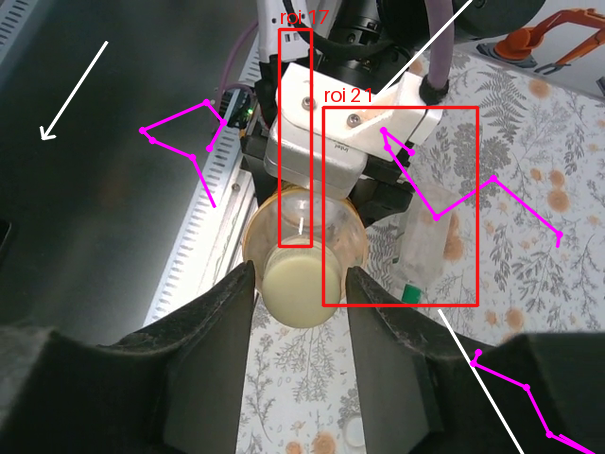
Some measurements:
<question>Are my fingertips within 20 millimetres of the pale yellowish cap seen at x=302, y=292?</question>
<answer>yes</answer>
